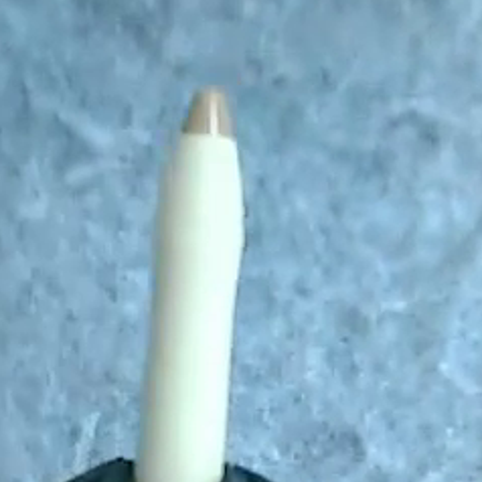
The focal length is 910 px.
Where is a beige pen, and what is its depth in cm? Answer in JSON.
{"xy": [201, 205], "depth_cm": 11.7}
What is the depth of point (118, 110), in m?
0.151
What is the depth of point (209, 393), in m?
0.120
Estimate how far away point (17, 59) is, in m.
0.149
